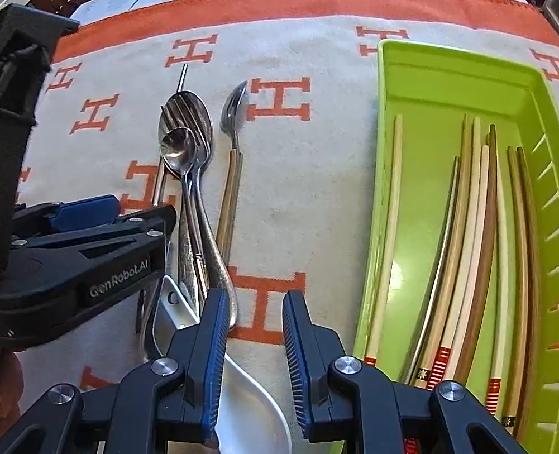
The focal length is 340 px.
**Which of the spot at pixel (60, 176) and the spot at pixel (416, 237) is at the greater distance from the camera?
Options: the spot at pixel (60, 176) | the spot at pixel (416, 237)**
the spot at pixel (60, 176)

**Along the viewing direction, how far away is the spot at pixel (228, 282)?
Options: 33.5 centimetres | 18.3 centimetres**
18.3 centimetres

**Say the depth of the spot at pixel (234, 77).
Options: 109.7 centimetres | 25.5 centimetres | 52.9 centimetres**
25.5 centimetres

